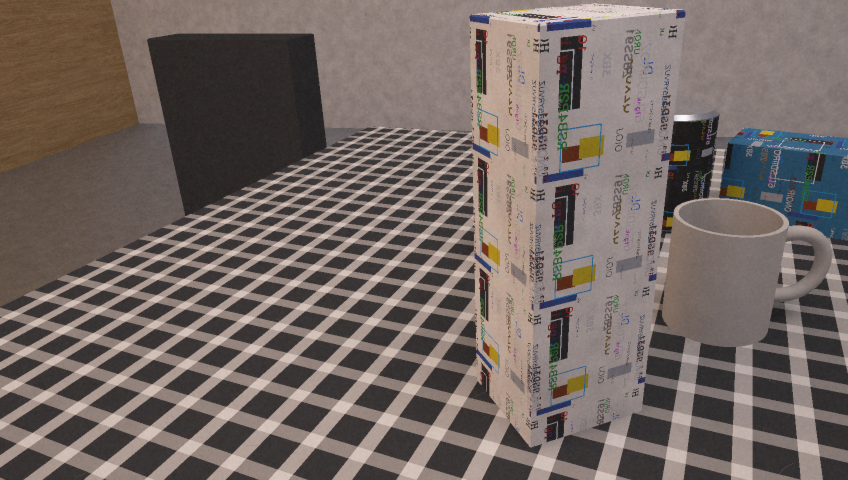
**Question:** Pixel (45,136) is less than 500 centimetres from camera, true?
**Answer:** Yes.

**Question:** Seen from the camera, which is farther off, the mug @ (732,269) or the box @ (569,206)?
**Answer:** mug

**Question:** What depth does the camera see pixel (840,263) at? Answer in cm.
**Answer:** 51.5

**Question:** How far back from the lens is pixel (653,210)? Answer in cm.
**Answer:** 31.0

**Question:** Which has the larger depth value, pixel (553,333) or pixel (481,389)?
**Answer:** pixel (481,389)

